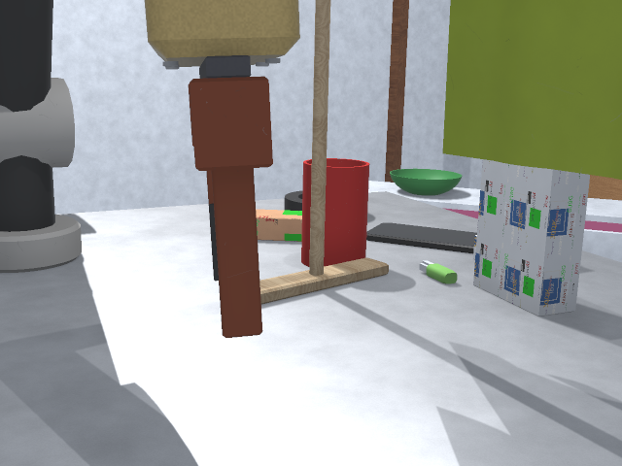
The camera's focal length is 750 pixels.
I'm trying to tell which is farther from the camera, the phone at (423,237) or the plug at (438,272).
A: the plug B: the phone
B
Along the viewing direction, how far away is the mug at (339,211)?
A: 0.387 meters B: 0.725 meters
B
In this picture, how far from the camera is the box at (531,236)?
A: 1.090 meters B: 0.617 meters
B
Which has the lower depth value, the spot at pixel (584,55) or the spot at pixel (437,183)?
A: the spot at pixel (584,55) B: the spot at pixel (437,183)
A
Is it the case that the spot at pixel (362,265) is closer to the camera than the spot at pixel (480,156)?
A: Yes B: No
B
What distance is the spot at pixel (582,94) from the camera at?
A: 0.217 meters B: 0.474 meters
B
Of the two, the spot at pixel (384,413) and the spot at pixel (483,146), which one is farther back?
A: the spot at pixel (384,413) B: the spot at pixel (483,146)
B
